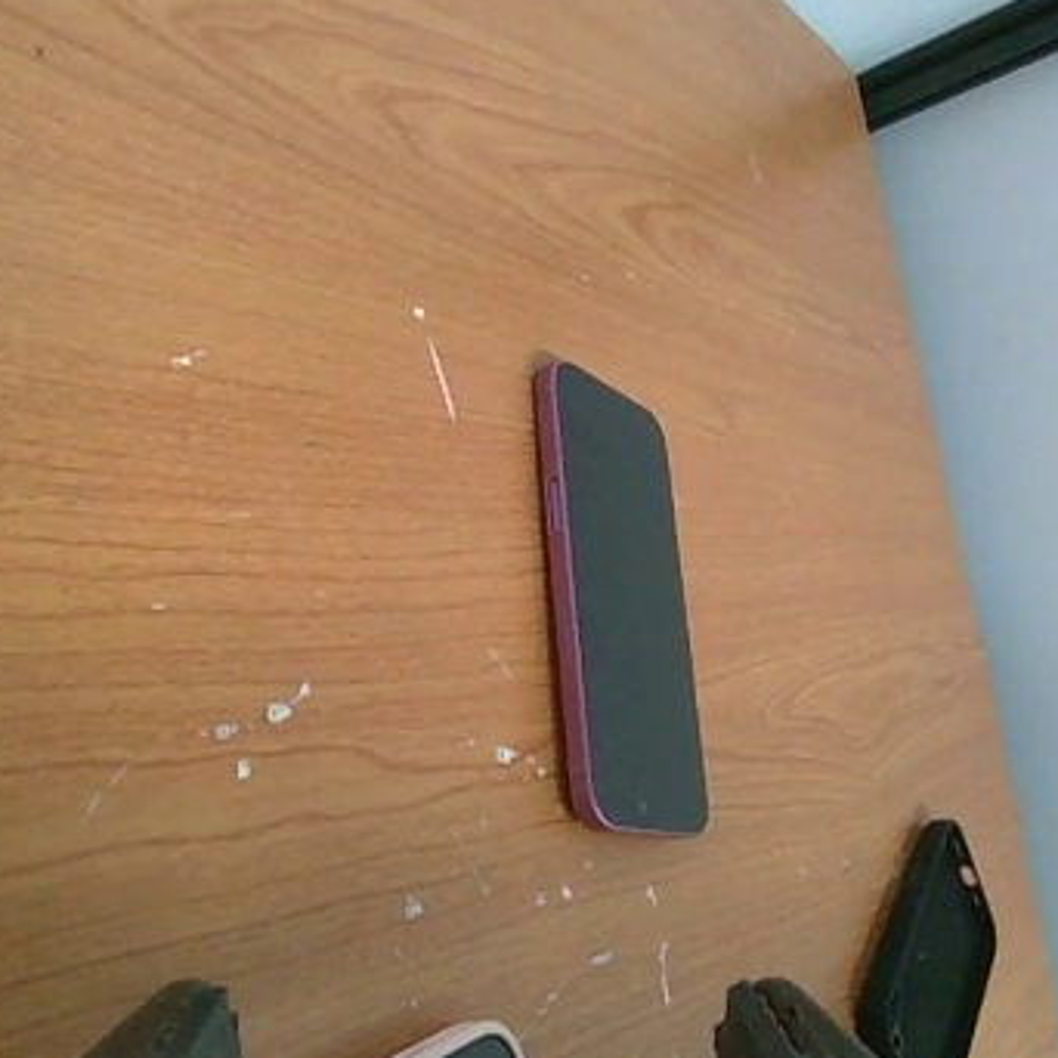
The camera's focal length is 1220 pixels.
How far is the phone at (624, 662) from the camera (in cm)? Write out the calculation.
Real size ≈ 14.6 cm
Endpoints: (596, 378), (641, 830)
Apparent size = sqrt((641 - 596)^2 + (830 - 378)^2) = 454 px
Distance = focal length * real size / apparent size = 1220 * 14.6 / 454 = 39.2 cm
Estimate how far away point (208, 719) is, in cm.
25.0
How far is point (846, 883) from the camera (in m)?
0.491
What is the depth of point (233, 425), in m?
0.273
